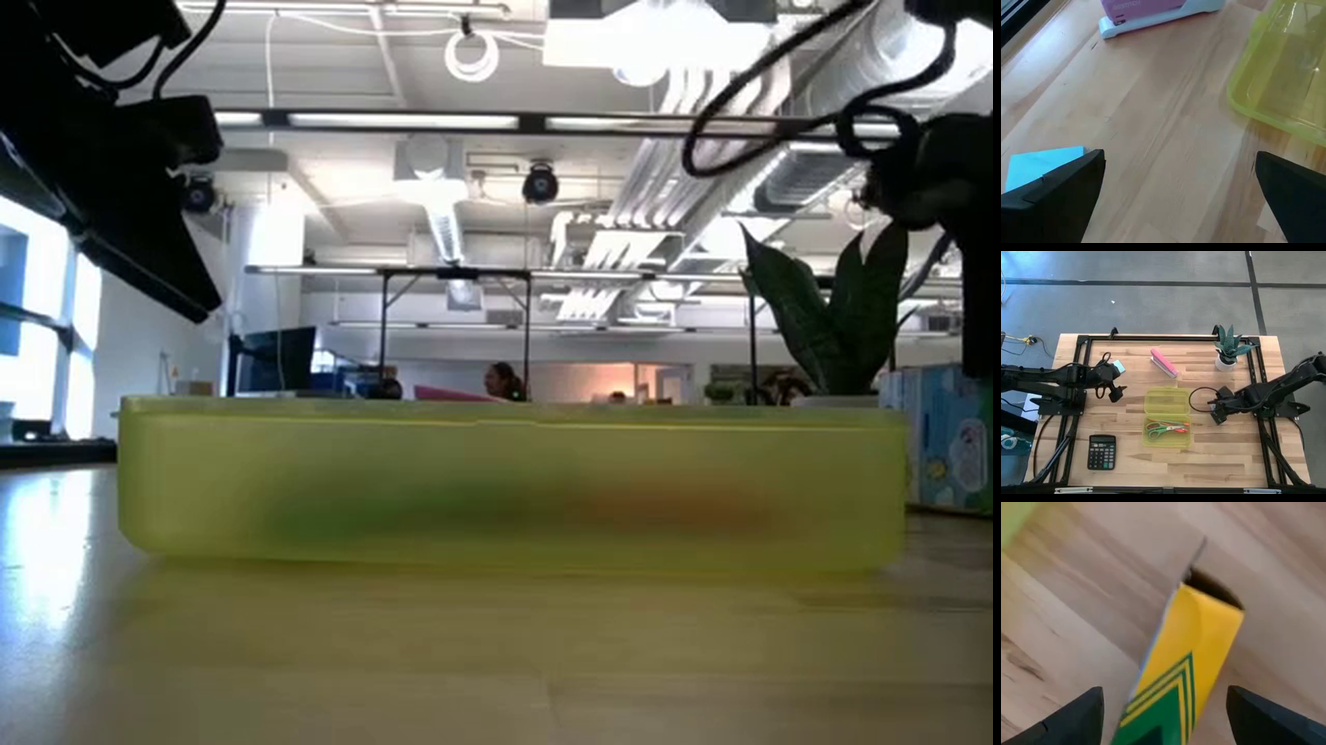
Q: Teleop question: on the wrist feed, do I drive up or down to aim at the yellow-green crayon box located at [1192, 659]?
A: up
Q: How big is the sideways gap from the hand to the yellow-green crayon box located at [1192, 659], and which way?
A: 0.007 m to the right
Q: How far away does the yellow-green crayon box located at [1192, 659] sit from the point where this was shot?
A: 0.098 m
